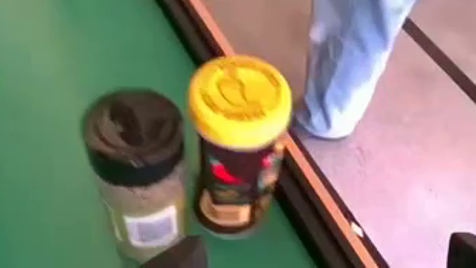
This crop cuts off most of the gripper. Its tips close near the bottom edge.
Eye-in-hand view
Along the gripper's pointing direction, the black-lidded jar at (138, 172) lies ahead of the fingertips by 9.8 cm.
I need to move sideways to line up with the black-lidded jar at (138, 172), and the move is 7.3 cm to the left.
